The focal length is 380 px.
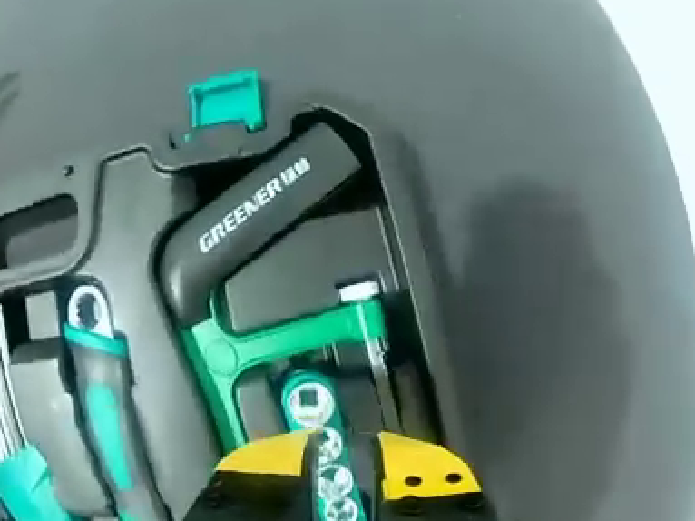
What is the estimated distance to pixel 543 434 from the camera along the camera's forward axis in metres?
0.160

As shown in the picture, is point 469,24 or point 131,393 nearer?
point 131,393

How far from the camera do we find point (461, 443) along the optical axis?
134mm

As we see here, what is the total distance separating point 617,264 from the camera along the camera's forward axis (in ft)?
0.607

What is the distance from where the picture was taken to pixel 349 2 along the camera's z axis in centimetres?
19.9

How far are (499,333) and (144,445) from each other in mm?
163

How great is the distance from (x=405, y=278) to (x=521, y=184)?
0.097 metres

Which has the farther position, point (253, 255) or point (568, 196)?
point (568, 196)

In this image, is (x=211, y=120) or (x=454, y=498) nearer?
(x=454, y=498)

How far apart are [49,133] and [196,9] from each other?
117 mm

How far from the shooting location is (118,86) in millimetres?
175

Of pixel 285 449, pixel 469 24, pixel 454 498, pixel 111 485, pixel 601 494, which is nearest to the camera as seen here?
pixel 454 498

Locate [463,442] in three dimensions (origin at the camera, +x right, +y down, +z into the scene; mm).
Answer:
(46, 71, 134)

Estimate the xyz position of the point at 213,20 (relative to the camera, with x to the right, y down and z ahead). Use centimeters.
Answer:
(-8.0, -14.3, 18.7)

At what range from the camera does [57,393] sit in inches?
4.69

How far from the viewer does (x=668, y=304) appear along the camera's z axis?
18.8 centimetres

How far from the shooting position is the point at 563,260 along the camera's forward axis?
0.181 m

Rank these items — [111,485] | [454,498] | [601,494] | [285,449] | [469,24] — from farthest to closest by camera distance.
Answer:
[469,24] → [601,494] → [111,485] → [285,449] → [454,498]

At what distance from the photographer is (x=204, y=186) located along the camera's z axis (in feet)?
0.463

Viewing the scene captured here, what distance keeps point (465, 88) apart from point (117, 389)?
0.741 feet

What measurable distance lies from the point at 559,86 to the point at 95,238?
0.899 feet

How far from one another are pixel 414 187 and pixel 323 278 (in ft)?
0.227

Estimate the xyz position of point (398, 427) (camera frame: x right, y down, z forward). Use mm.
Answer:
(19, 64, 136)
